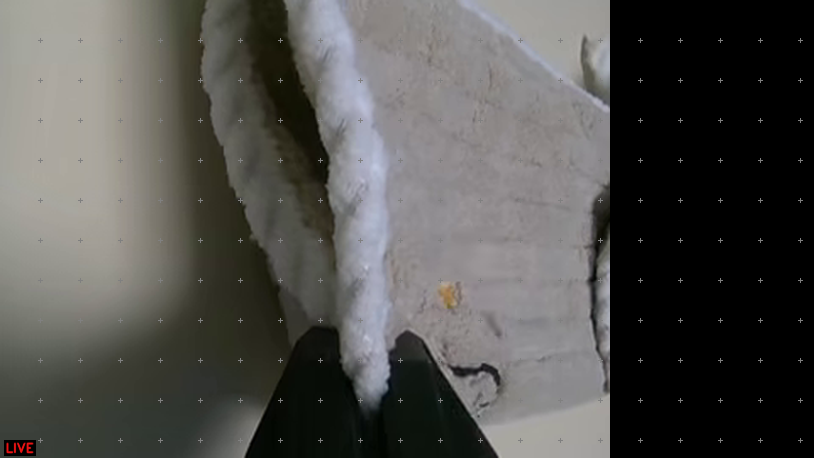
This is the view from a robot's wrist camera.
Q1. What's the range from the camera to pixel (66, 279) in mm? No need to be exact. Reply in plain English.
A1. It's roughly 114 millimetres from the lens.

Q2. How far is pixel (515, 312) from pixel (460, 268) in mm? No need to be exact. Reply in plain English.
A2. roughly 28 millimetres

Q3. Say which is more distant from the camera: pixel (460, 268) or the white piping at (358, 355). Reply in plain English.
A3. The more distant is pixel (460, 268).

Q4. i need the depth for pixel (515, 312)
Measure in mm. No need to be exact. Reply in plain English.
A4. Pixel (515, 312) sits about 170 millimetres away.

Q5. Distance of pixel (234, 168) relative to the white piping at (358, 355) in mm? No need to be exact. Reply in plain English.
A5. It's about 41 millimetres.

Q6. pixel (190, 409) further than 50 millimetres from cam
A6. Yes.

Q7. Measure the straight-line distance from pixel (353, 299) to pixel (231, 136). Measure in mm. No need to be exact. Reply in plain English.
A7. About 38 millimetres, straight-line.

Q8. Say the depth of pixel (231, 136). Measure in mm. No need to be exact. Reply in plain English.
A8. 116 millimetres from the camera.

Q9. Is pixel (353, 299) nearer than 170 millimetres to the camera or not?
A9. Yes.

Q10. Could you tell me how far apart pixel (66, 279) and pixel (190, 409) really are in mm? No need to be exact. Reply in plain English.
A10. Just about 37 millimetres.

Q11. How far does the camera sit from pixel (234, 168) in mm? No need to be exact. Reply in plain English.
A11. About 116 millimetres.

